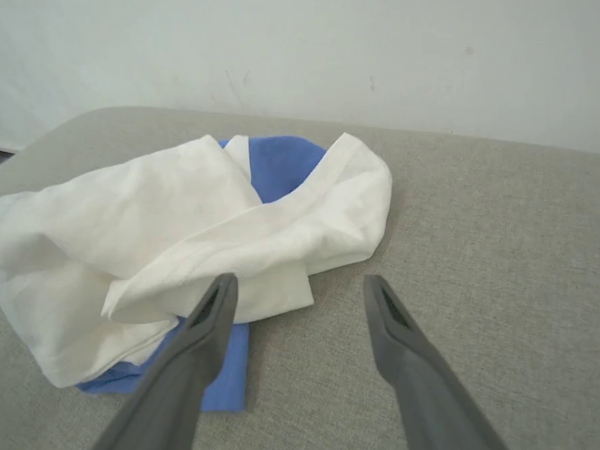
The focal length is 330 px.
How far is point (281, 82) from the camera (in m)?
0.564
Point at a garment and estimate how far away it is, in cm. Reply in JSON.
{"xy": [113, 244], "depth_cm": 17.1}
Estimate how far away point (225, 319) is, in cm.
9.2
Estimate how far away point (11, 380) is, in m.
0.228
